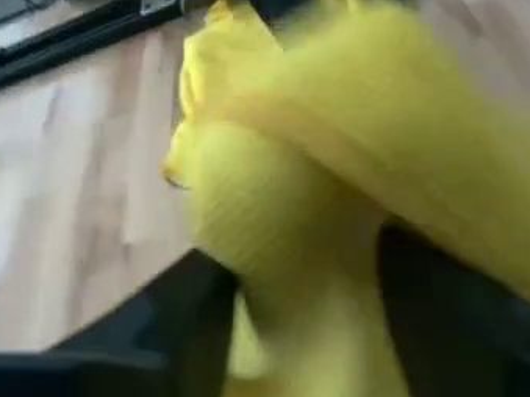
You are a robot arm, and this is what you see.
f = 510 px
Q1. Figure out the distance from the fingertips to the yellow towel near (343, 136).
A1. 3.1 centimetres

